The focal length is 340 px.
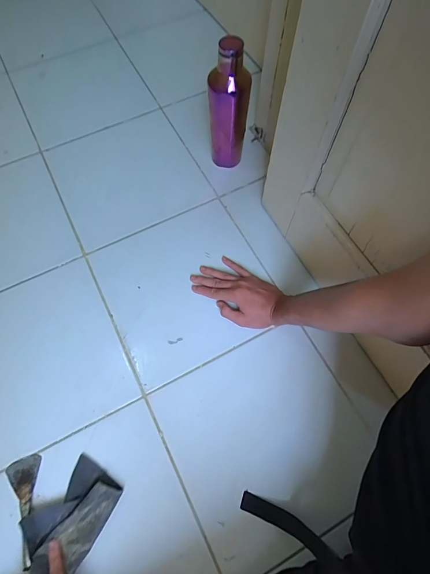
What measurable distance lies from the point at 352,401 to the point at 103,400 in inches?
16.42

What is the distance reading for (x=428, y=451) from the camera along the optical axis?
0.926 feet

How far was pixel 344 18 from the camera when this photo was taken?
36.8 centimetres

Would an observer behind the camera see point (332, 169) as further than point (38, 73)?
No

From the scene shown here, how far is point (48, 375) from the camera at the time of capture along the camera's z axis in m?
0.59

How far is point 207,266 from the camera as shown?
66.2 cm

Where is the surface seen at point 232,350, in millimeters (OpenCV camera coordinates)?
(30, 112, 596)

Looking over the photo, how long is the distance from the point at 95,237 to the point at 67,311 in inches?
10.14

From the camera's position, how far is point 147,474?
527 millimetres

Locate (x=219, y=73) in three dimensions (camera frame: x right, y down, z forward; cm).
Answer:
(0.8, -36.4, 58.2)

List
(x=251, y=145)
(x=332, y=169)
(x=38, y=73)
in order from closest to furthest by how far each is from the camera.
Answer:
(x=332, y=169) < (x=251, y=145) < (x=38, y=73)

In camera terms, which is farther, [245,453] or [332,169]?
[245,453]

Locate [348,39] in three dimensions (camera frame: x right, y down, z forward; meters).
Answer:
(0.165, -0.306, 0.420)

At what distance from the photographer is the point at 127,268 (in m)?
0.66

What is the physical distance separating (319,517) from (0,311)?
0.64 metres

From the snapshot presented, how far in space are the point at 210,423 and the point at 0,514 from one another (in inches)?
13.23

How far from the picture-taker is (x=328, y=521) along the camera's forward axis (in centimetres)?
49.6

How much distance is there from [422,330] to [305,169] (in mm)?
322

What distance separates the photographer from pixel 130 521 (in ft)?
1.65

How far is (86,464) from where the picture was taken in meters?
0.53

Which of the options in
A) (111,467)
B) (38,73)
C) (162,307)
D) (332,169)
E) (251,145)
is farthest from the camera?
(38,73)

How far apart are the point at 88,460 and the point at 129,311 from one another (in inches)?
9.82

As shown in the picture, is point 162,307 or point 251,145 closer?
point 162,307
